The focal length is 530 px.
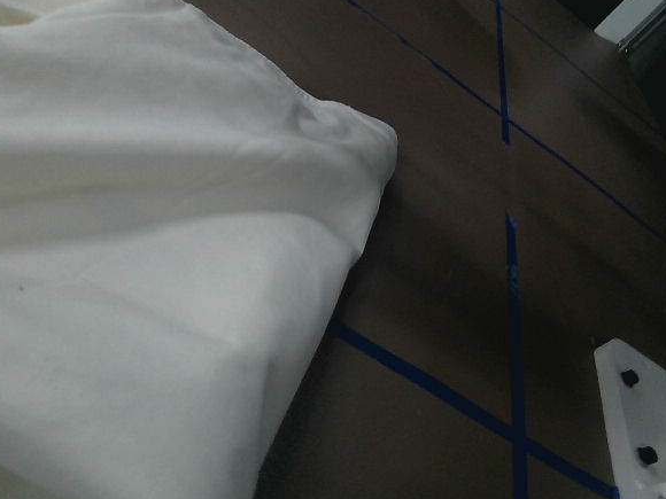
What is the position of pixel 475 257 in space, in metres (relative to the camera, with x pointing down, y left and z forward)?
(0.007, -0.117, 0.442)

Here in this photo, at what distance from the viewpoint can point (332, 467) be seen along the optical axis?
254 millimetres

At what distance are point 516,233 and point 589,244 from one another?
0.438 ft

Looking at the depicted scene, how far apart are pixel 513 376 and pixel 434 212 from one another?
0.145 m

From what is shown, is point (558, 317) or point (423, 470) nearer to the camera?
point (423, 470)

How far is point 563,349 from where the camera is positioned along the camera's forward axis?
442 mm

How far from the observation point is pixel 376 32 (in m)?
0.586

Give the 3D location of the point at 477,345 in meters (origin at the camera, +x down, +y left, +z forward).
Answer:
(0.067, -0.101, 0.375)

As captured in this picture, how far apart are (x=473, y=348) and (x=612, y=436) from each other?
5.18 inches

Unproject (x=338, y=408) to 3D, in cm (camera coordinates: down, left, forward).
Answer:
(8.2, -0.3, 27.4)

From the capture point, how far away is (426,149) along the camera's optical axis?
1.651 ft

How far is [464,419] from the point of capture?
1.076ft

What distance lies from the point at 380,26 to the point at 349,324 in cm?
41.6

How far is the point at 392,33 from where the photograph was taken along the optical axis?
0.609 meters

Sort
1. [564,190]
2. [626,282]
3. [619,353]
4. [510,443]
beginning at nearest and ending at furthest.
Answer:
[510,443] → [619,353] → [626,282] → [564,190]

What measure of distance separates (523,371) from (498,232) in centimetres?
14.4

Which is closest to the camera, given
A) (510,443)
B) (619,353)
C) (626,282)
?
(510,443)

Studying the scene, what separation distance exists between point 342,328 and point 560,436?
0.634 feet

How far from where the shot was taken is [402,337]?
333mm

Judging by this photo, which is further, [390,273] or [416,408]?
[390,273]

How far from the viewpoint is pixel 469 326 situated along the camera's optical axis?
38.2 centimetres

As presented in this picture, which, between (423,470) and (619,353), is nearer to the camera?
(423,470)

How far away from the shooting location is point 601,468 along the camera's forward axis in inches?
15.34
